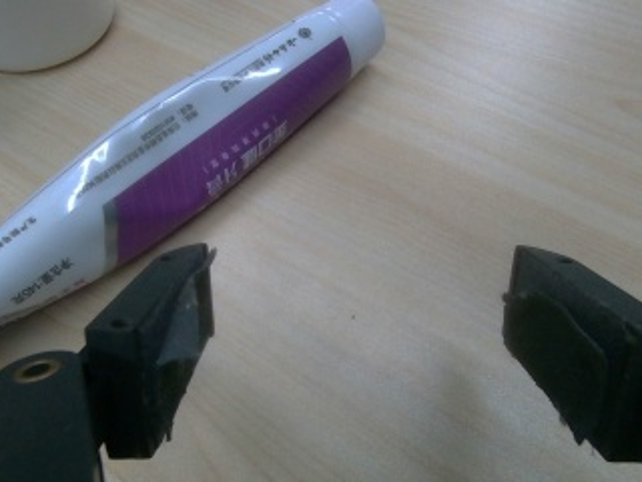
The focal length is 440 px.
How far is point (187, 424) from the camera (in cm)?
11.9
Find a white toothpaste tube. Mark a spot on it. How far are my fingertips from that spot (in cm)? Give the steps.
Where the fingertips would meet: at (352, 266), depth ≈ 11.2 cm
White toothpaste tube: at (173, 155), depth ≈ 13.3 cm
Forward = object depth - fingertip depth = 13.3 - 11.2 = 2.1 cm
Right of the fingertips ≈ -5.3 cm
Down from the fingertips ≈ -3.3 cm
Straight-line distance = √(forward² + right² + down²) = √(2.1² + (-5.3)² + (-3.3)²) = 6.6 cm
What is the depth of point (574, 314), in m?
0.072
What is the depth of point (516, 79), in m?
0.181
